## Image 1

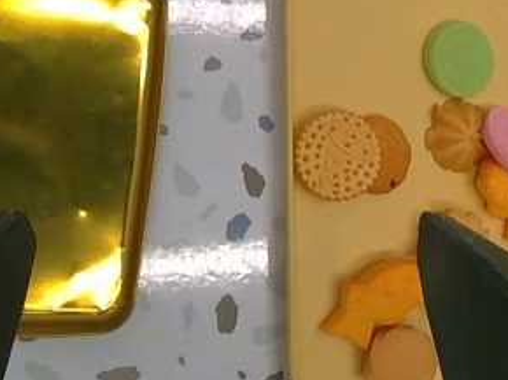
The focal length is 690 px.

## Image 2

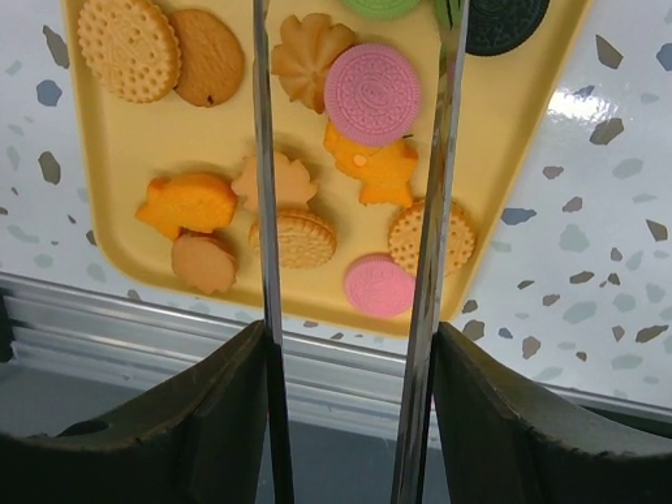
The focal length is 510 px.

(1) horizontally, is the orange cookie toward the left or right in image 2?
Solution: left
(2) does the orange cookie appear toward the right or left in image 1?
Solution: right
